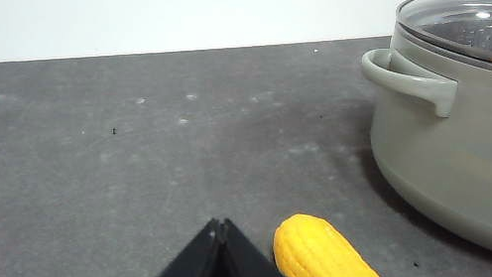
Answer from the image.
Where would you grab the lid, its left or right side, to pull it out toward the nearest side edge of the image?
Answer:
Right.
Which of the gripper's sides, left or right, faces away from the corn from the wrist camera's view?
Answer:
Left.
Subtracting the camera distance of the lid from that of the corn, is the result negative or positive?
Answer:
Negative.
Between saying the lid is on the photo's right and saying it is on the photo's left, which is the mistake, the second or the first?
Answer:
The second.
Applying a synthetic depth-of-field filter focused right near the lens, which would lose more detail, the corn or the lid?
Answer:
The lid.
